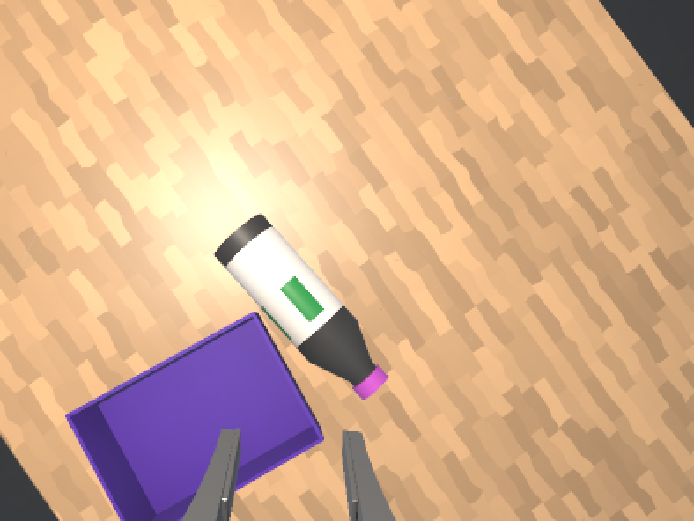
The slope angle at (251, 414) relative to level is 0°.
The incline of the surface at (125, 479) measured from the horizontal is 89°.
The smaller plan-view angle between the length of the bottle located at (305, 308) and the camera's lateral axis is 48°.
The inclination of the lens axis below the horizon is 82°.
